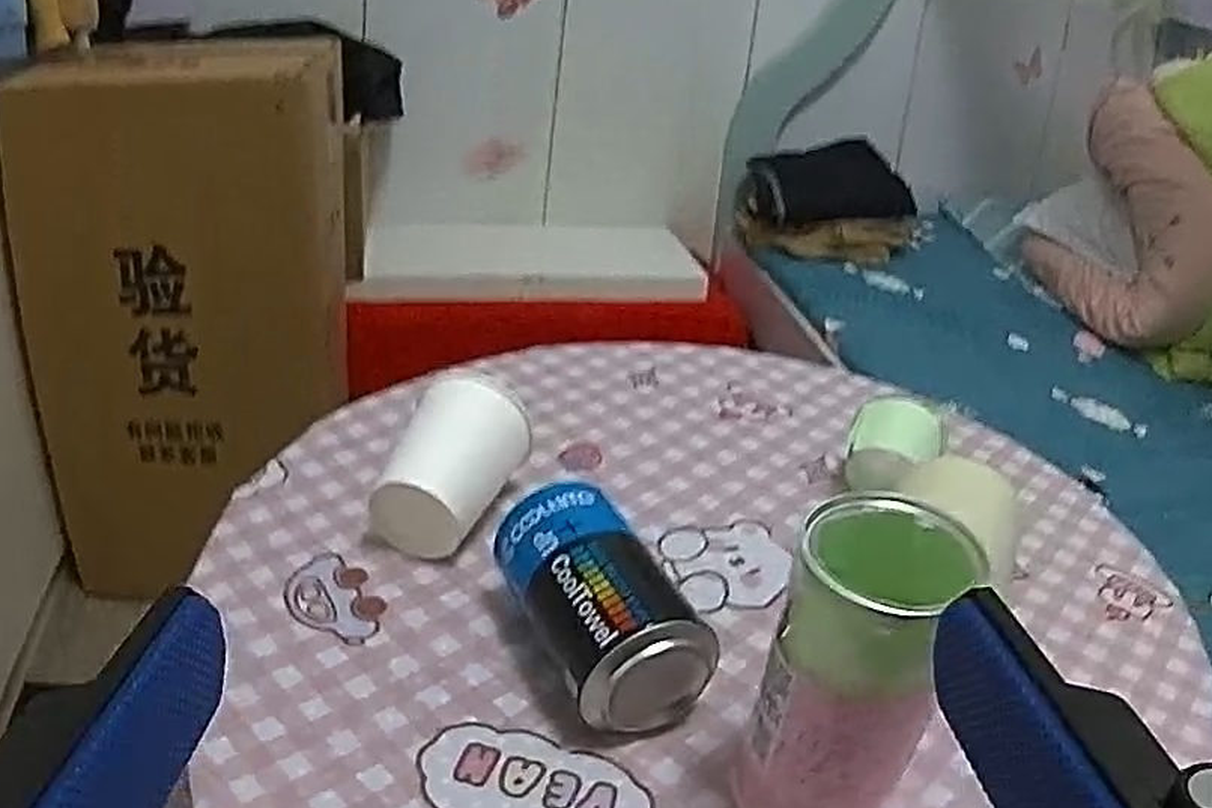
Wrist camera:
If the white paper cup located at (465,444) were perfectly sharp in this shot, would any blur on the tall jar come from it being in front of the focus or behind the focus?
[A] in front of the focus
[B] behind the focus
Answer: A
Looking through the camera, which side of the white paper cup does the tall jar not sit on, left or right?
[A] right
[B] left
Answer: B
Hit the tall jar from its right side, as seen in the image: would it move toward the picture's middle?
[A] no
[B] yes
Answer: B
